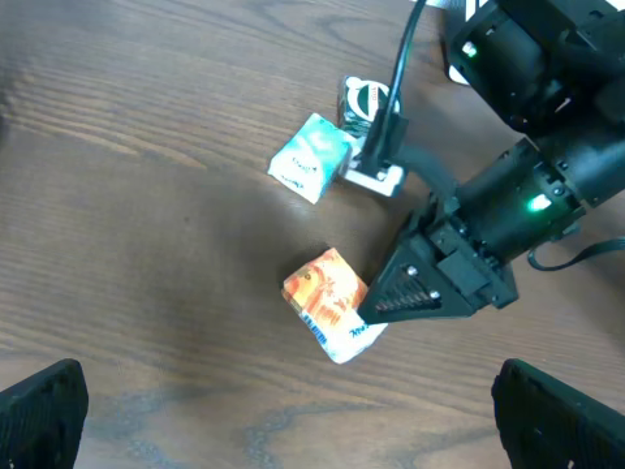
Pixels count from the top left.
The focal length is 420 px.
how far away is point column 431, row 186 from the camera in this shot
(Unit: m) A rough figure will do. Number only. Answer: 0.28
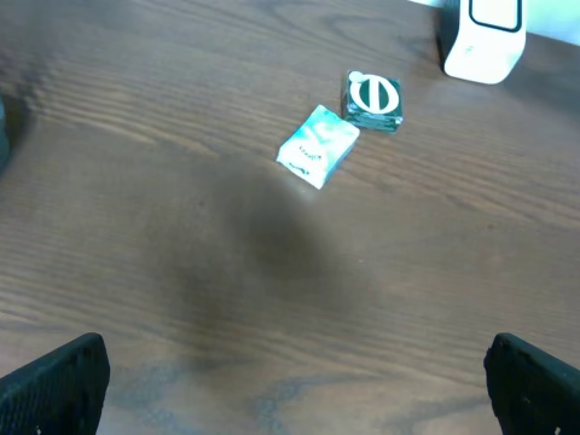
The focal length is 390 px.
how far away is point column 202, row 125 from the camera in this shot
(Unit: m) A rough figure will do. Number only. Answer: 0.40
